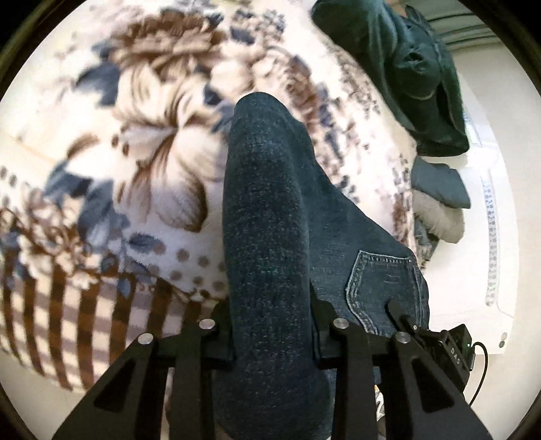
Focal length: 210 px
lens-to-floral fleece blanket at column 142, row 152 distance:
13.6 cm
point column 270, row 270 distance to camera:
8.6 cm
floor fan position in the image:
not found
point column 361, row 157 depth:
34.1 cm
